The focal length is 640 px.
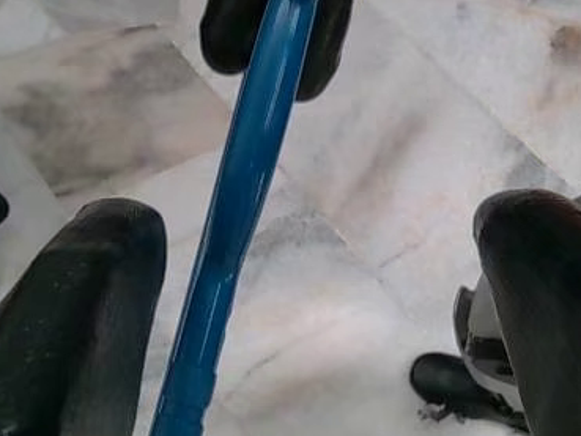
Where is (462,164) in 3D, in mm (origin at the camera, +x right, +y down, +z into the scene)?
(263, -83, 980)

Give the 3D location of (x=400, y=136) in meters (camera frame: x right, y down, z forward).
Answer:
(0.172, -0.129, 0.998)

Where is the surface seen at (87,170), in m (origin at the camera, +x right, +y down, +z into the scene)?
(-0.320, -0.075, 0.999)

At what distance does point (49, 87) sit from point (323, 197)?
0.509 m

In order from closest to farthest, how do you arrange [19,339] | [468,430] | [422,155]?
[19,339] → [468,430] → [422,155]

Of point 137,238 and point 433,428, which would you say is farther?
point 433,428

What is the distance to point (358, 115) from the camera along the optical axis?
1014mm

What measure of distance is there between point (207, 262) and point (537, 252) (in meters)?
0.057

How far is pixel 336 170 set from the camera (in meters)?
0.973

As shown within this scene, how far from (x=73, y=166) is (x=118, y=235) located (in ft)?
3.213

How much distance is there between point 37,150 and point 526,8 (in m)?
0.866

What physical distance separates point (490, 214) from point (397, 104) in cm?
94.6

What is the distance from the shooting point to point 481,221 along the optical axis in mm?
108

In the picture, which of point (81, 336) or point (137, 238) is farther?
point (137, 238)

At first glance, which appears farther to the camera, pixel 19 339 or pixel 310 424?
pixel 310 424

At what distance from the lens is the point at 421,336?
86.0 centimetres

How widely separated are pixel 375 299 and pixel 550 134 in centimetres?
40.0

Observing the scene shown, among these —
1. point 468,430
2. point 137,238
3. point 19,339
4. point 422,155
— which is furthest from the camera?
point 422,155

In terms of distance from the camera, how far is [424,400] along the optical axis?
0.824 m

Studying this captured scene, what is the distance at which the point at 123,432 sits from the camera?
0.277 feet

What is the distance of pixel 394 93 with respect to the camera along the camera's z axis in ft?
3.382

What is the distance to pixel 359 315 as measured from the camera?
0.876 metres

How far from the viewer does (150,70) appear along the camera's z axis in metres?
1.069
